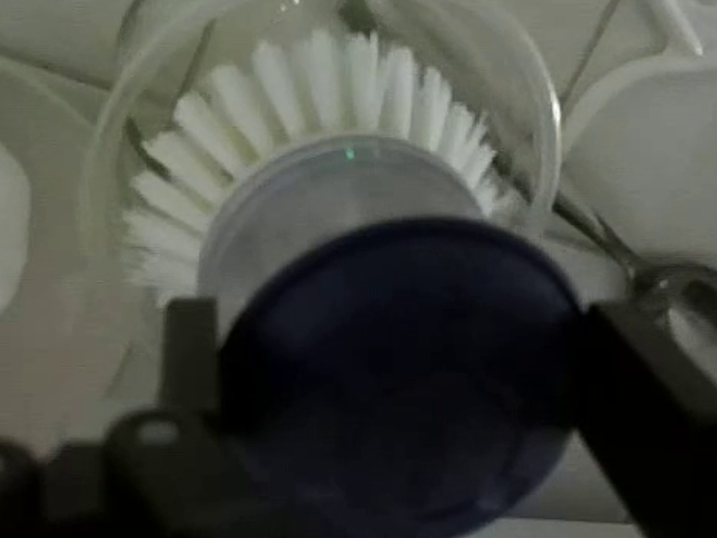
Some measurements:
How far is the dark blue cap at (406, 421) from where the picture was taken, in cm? 15.8
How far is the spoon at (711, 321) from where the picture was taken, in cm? 38.6
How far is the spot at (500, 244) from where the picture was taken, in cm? 16.0
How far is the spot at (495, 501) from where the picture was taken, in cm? 16.8
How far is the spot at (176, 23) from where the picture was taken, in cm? 30.3
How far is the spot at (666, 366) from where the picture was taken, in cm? 14.9
